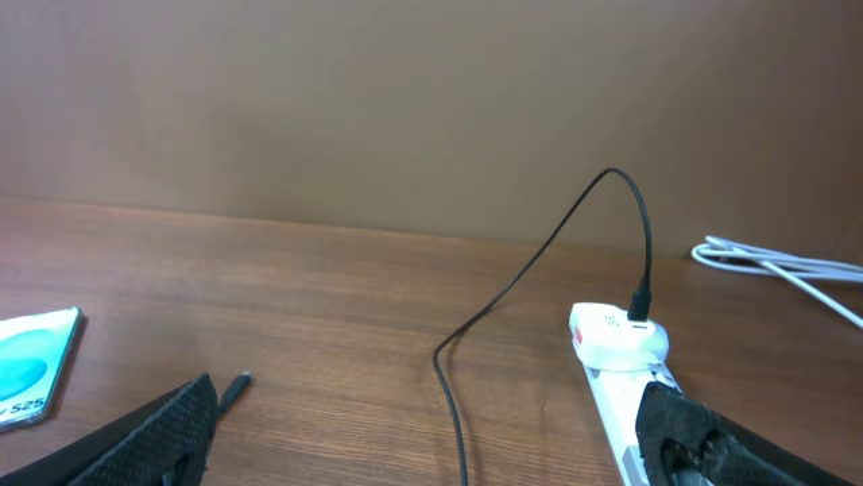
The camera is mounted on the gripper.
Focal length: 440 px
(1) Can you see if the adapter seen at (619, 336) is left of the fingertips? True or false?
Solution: false
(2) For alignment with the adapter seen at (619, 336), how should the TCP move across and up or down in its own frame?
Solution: You'd move 14.9 centimetres to the right and 13.8 centimetres down.
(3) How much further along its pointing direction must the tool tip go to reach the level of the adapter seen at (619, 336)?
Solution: 20.9 centimetres or so.
